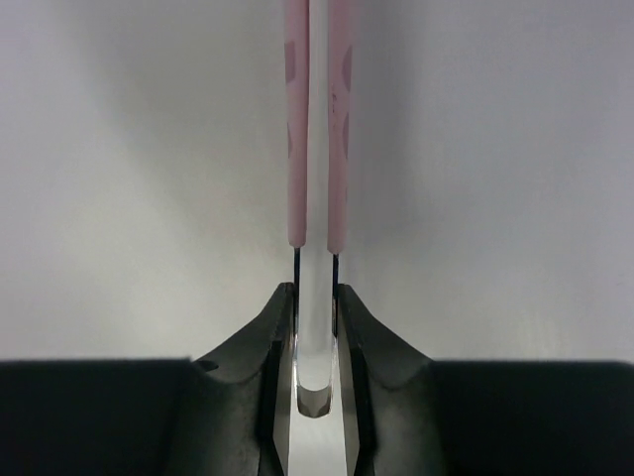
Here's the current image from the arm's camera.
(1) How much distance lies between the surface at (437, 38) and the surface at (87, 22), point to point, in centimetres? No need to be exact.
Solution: 12 cm.
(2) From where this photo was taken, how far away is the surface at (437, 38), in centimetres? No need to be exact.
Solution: 13 cm.
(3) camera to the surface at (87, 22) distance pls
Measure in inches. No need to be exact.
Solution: 5 in.
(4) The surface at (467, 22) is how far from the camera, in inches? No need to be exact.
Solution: 5 in.
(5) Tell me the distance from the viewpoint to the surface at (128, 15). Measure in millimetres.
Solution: 126 mm.
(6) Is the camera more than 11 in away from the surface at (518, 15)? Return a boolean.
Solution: False
